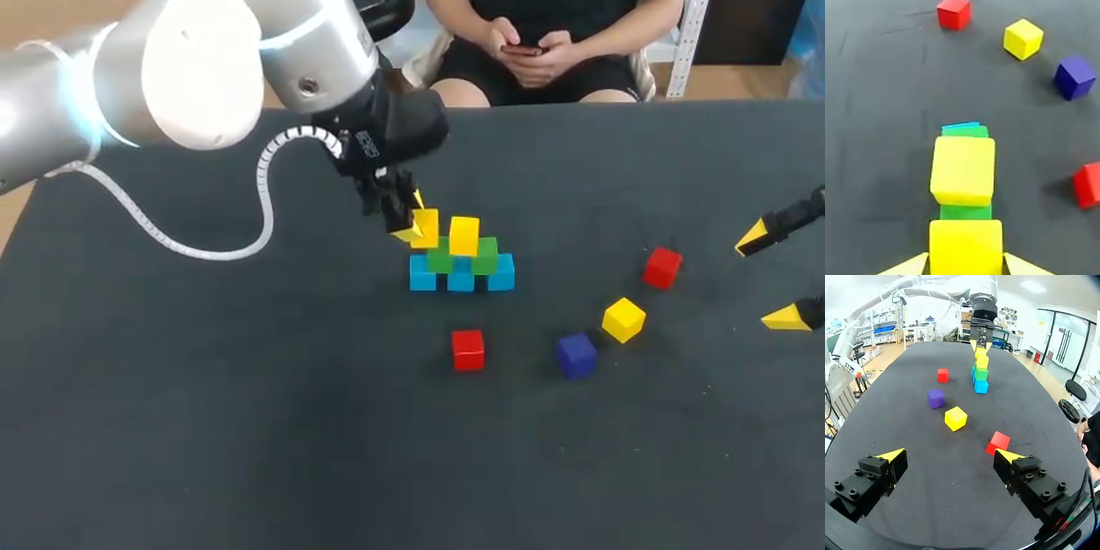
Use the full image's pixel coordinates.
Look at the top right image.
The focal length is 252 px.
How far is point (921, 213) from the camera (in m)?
0.208
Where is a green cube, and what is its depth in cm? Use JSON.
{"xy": [964, 210], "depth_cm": 14.1}
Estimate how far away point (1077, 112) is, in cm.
23.7
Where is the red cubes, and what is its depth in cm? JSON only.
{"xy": [1097, 183], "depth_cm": 18.0}
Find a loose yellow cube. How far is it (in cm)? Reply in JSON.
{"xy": [1022, 38], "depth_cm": 23.6}
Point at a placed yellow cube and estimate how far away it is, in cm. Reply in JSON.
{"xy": [964, 170], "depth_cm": 12.4}
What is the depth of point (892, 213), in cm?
20.8
